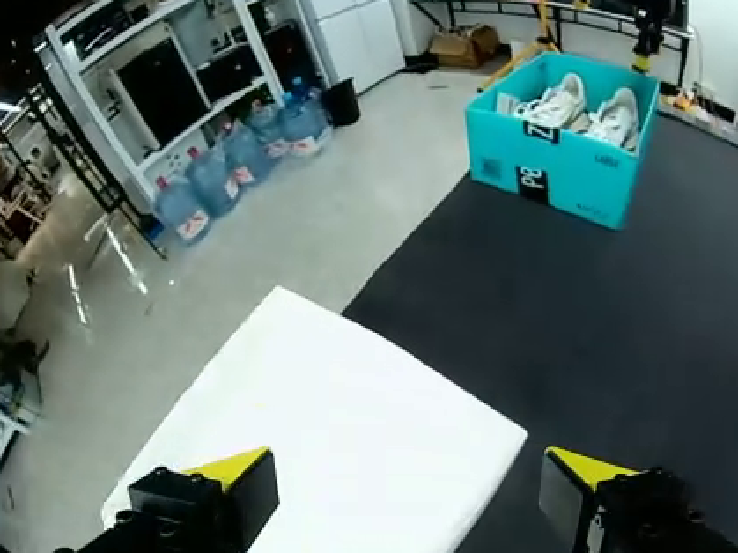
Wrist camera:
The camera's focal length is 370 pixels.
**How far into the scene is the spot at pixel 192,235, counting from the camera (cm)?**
218.4 cm

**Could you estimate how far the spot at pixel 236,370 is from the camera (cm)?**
35.9 cm

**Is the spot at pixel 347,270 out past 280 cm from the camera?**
no

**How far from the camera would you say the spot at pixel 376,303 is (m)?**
0.545 m

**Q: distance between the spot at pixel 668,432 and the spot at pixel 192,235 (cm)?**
243.4 cm

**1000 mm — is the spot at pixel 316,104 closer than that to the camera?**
no

